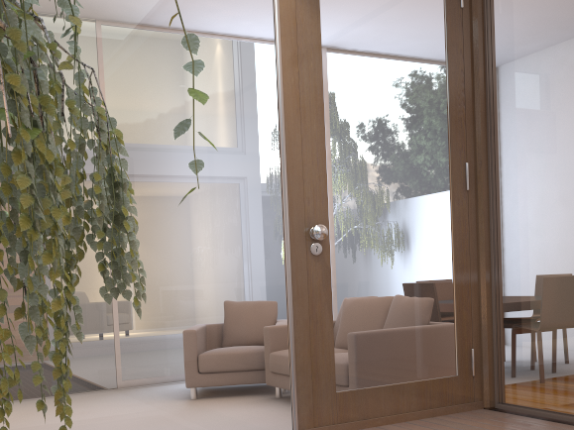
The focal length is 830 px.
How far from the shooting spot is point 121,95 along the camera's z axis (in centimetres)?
377

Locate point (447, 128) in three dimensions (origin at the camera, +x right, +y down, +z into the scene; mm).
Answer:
(822, -459, 4392)

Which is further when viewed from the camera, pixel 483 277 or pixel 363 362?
pixel 483 277

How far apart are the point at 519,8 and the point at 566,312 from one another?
1.56m

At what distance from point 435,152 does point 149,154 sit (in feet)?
4.72

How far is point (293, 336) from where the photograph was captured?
395 cm

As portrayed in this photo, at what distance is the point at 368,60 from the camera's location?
4.24 m

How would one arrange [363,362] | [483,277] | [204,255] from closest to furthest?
[204,255]
[363,362]
[483,277]

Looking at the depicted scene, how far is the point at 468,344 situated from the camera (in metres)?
4.33

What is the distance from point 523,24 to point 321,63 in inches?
40.5

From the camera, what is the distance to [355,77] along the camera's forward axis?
4.21 meters

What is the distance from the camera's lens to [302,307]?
13.1 ft

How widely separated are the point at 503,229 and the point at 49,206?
3.38 metres

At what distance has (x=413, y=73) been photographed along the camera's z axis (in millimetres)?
4337

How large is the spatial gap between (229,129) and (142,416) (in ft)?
4.28

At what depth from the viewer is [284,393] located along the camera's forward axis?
3920mm

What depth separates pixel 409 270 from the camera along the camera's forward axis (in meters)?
4.24

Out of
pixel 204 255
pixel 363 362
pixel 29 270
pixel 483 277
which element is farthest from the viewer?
pixel 483 277

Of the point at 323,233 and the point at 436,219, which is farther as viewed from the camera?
the point at 436,219

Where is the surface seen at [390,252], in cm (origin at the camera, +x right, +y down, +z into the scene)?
(51, 18, 420)

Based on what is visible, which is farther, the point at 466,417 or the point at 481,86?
the point at 481,86

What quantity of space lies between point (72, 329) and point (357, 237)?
2553 millimetres

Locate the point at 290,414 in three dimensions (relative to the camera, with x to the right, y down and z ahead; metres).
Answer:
(0.02, 0.94, 3.93)
